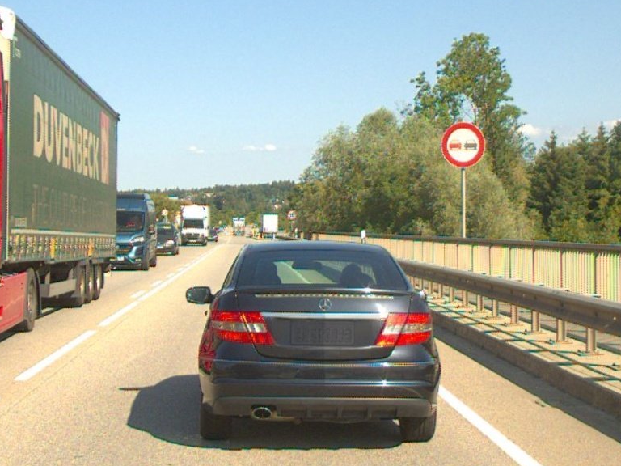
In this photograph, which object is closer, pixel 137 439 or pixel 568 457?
pixel 568 457

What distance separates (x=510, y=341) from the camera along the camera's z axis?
1553 cm

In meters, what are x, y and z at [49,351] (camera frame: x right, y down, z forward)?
(-3.14, 1.36, 15.65)

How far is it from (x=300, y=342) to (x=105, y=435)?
6.94 feet

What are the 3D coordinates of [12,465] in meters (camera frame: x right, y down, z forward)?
(-1.90, 1.41, 8.30)

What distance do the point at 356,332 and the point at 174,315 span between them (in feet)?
46.8

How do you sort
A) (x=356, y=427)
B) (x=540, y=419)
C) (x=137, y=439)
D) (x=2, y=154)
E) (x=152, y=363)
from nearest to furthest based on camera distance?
1. (x=356, y=427)
2. (x=137, y=439)
3. (x=540, y=419)
4. (x=152, y=363)
5. (x=2, y=154)

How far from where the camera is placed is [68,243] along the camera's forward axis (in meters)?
21.9

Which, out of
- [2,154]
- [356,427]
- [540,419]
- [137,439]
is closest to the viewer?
[356,427]

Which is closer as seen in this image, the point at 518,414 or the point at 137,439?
the point at 137,439

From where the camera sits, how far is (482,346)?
1683cm

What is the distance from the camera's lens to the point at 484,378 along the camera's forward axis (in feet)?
43.9

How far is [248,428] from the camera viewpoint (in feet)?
27.9

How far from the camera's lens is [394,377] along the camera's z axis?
8.10m

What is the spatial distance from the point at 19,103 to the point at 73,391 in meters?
6.13

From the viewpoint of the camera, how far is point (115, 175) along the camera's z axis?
2916 centimetres

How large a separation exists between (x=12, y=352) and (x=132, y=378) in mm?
3075

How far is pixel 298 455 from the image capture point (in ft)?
28.3

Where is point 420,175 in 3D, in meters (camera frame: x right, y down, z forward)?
(6.66, -3.33, 79.38)

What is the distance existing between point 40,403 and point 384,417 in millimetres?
4027

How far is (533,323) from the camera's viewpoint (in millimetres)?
17453

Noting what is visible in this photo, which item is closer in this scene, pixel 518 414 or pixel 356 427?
pixel 356 427

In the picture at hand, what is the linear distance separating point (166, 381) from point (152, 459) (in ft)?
14.0
